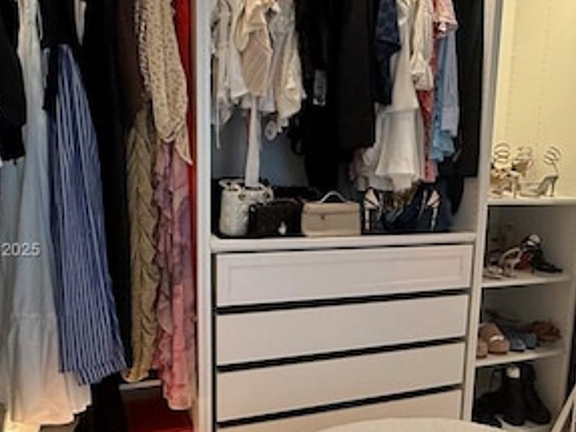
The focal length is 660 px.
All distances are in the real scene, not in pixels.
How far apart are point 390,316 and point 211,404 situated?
0.62 metres

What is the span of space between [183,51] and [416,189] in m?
0.85

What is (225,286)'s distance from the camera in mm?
1990

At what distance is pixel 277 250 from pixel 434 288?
57 centimetres

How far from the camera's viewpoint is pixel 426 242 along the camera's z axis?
2.17 metres

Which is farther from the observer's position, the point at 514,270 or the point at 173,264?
the point at 514,270

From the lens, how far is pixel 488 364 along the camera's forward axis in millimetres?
2360

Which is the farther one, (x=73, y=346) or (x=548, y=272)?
(x=548, y=272)

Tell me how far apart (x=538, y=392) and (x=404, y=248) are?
39.6 inches

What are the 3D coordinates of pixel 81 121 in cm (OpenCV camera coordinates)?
(-51, -24, 187)

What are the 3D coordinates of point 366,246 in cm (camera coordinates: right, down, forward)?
(26, 10, 211)

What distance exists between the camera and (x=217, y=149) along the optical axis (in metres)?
2.35

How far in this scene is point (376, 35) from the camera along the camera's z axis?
6.59ft

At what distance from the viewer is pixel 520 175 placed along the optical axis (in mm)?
2558

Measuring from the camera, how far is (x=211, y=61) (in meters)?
1.98

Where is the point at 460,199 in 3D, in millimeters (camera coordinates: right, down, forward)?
(617, -58, 2295)

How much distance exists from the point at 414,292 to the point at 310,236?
42 centimetres

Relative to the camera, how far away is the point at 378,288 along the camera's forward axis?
2145 mm

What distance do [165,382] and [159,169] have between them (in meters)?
0.64

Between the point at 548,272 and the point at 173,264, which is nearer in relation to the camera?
the point at 173,264

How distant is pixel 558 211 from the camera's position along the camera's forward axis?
8.15ft
